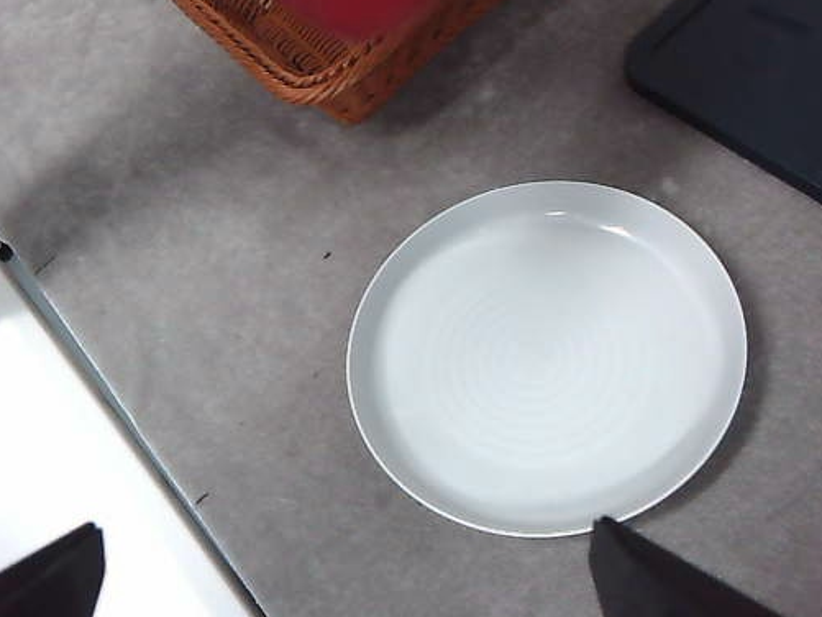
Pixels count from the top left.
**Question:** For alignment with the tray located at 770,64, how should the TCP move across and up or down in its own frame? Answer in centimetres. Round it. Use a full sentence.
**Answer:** To center the tray located at 770,64 on the tool axis, the gripper moves 22 centimetres right and 8 centimetres up.

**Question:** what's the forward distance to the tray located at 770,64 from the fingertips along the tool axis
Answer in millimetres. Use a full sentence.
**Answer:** Measured along the approach axis, the fingertips are short of the tray located at 770,64 by 312 millimetres.

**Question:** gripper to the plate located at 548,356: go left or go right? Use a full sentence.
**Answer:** In the photo, the plate located at 548,356 is found to the right of the gripper.

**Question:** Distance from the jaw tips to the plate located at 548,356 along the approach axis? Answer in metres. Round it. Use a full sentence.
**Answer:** In the pointing direction, the distance still to close between the jaws and the plate located at 548,356 is 0.24 metres.

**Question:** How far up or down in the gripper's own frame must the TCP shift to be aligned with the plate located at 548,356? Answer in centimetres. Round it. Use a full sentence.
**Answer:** The gripper's vertical error to the plate located at 548,356, expressed in its own frame, is 6 centimetres down.

